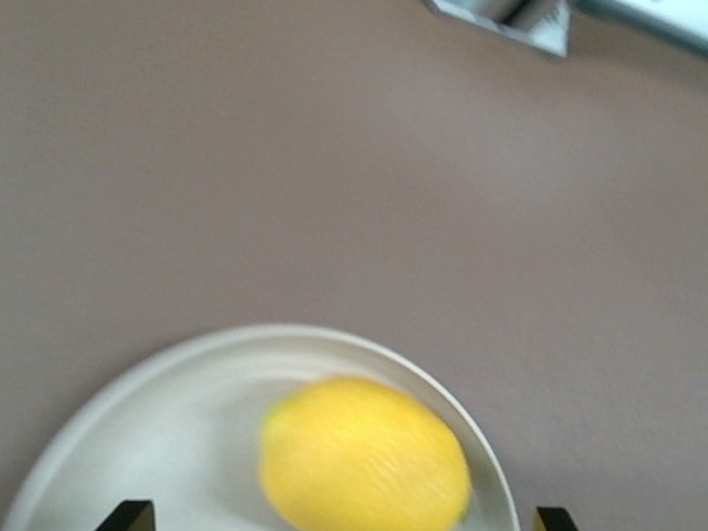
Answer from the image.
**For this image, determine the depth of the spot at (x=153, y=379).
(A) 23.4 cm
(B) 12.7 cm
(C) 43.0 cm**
(A) 23.4 cm

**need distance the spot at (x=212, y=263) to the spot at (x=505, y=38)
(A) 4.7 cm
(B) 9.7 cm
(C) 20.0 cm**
(C) 20.0 cm

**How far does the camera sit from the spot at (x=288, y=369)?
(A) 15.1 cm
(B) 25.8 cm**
(B) 25.8 cm

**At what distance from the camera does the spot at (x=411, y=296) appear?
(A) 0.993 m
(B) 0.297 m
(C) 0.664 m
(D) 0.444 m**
(B) 0.297 m

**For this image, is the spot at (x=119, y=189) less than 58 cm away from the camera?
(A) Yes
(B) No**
(A) Yes

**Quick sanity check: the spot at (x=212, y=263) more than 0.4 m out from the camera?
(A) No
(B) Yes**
(A) No

